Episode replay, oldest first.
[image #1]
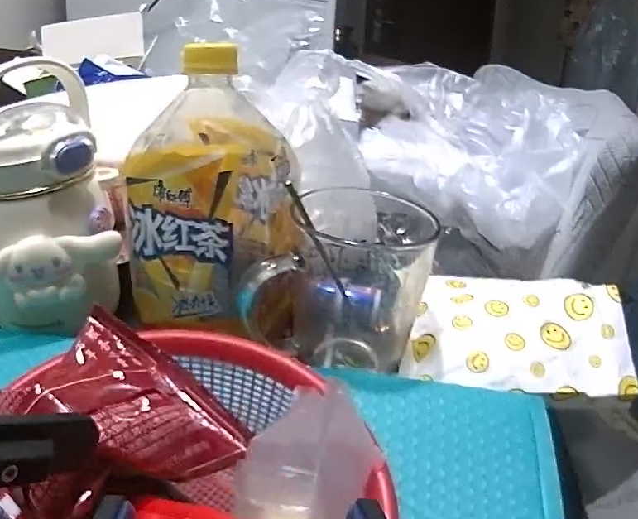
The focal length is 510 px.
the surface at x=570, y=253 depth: 41 cm.
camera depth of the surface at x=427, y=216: 30 cm.
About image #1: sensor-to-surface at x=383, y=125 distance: 66 cm.
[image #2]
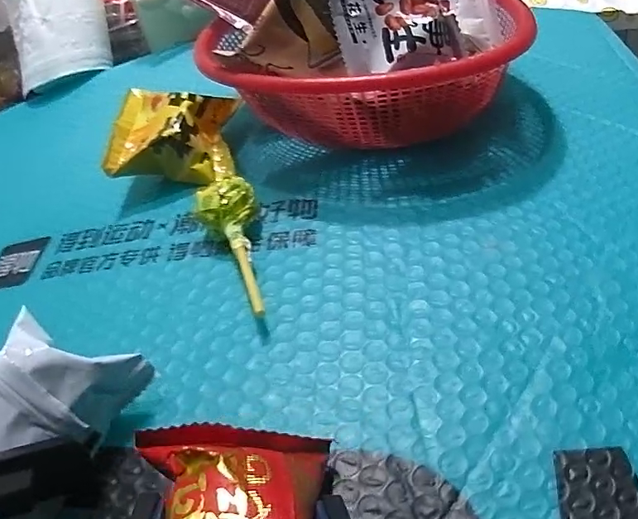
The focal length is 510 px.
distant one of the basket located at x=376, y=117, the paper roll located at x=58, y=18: The paper roll.
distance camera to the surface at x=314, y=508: 10 cm.
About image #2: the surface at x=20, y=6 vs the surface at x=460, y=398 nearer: The surface at x=460, y=398.
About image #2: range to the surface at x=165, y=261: 22 cm.
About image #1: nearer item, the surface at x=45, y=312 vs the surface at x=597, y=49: The surface at x=45, y=312.
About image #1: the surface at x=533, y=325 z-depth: 32 cm.
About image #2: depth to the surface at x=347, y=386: 16 cm.
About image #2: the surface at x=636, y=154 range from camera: 23 cm.
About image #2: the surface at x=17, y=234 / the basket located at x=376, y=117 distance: 21 cm.
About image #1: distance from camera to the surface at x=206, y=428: 18 cm.
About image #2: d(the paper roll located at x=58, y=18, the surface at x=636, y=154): 43 cm.
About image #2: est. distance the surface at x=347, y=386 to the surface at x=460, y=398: 4 cm.
